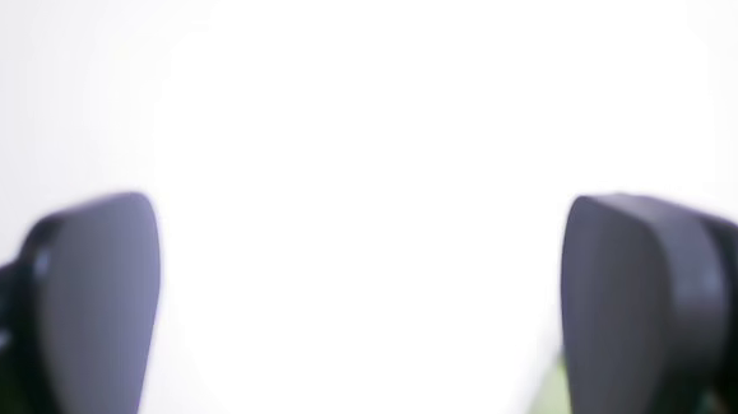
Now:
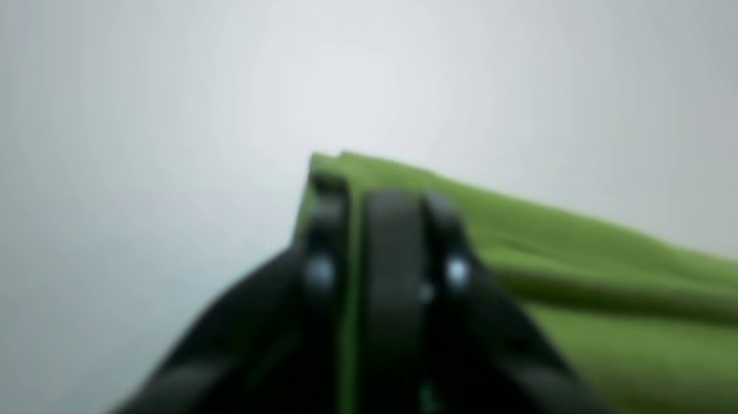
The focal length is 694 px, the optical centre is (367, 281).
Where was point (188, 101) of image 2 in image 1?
out of view
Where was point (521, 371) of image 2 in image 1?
on the gripper
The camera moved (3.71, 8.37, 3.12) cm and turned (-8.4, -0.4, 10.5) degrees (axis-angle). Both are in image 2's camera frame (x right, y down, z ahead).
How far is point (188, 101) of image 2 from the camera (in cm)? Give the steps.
Same point in image 1: out of view, so can't triangulate
Estimated depth ≈ 14.9 cm
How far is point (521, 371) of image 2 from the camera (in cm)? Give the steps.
Same point in image 1: it moves with the camera, so can't triangulate
Estimated depth ≈ 8.3 cm
